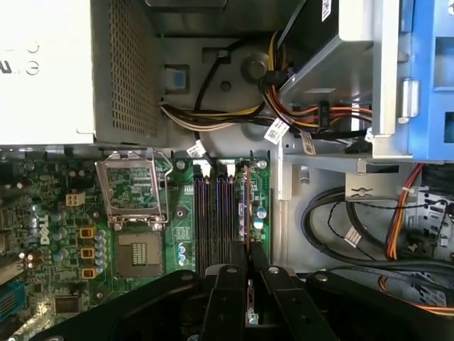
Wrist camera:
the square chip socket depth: 25.1 centimetres.
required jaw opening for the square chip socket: 4.0 centimetres.
